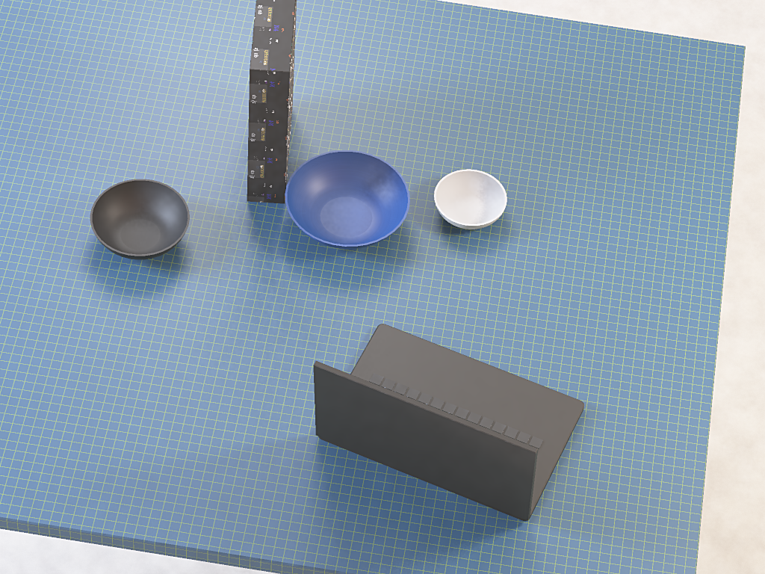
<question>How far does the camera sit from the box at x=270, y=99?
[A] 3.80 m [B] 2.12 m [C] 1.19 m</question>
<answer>A</answer>
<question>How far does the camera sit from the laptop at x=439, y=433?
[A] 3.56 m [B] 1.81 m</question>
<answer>A</answer>
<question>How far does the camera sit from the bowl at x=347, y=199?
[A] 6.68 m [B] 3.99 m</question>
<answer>B</answer>
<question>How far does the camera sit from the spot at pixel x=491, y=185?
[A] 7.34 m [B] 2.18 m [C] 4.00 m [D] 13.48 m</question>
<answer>C</answer>
